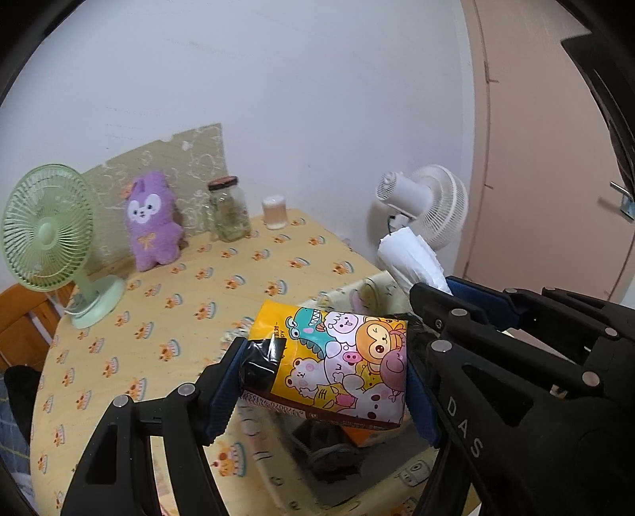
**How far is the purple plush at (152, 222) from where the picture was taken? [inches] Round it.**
Estimated at 17 in.

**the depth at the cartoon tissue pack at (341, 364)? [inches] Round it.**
4 in or so.

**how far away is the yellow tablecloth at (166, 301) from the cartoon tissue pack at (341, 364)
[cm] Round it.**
Around 39 cm.

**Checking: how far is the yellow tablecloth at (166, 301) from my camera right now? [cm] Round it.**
Depth: 37 cm.

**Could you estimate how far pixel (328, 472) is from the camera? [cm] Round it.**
Estimated at 13 cm.

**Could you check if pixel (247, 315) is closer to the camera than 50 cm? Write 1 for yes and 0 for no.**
1

